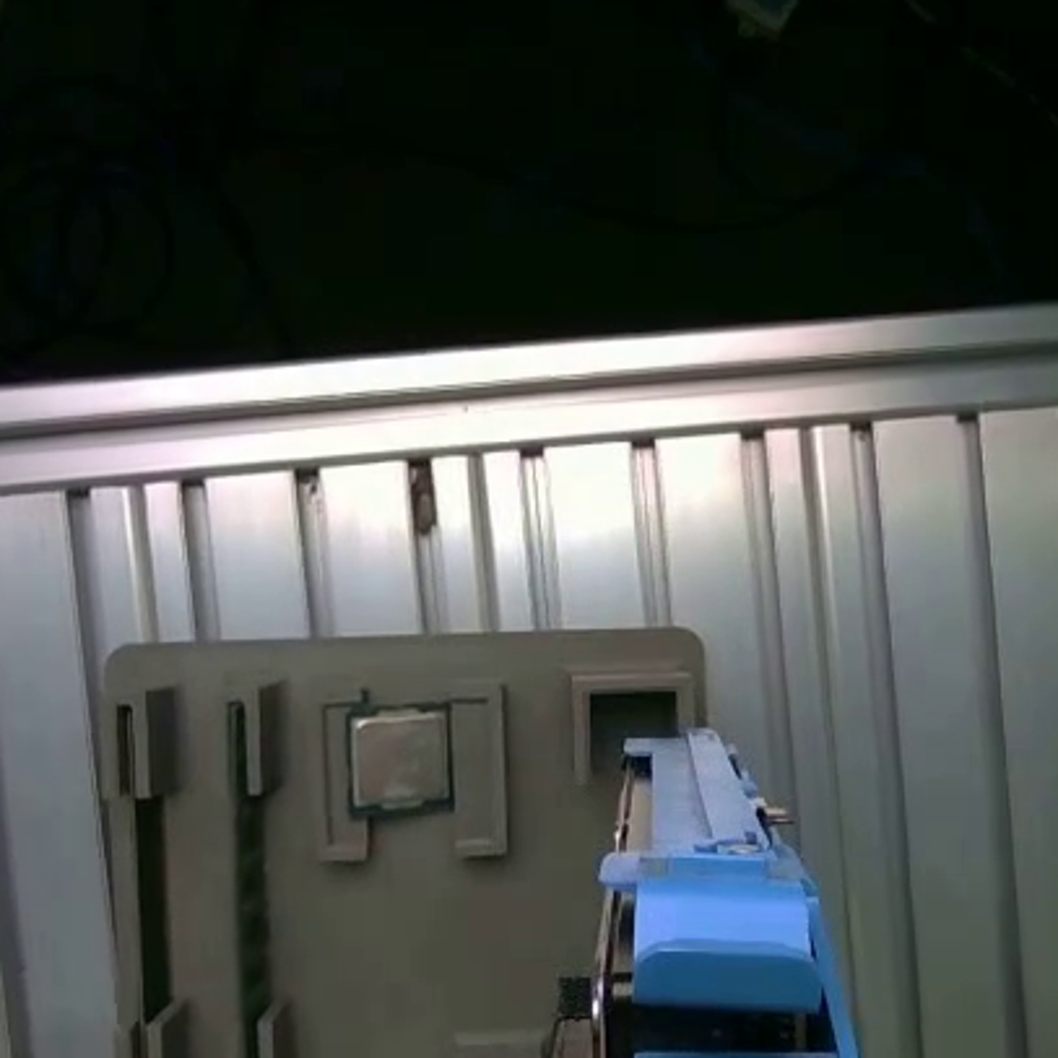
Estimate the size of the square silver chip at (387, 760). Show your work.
Actual size ≈ 3.2 cm
Edges: (352, 762), (448, 757)
Size in the image = √((448 - 352)² + (762 - 757)²) = 96 px
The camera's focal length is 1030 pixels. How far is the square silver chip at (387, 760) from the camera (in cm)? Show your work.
Distance = focal length · actual size / size in the image = 1030 · 3.2 / 96 = 34.3 cm
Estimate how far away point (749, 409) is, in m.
0.37
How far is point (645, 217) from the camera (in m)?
1.11
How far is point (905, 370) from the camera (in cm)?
37.3
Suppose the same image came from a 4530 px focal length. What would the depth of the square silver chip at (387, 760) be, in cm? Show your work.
Distance = focal length · actual size / size in the image = 4530 · 3.2 / 96 = 151.0 cm
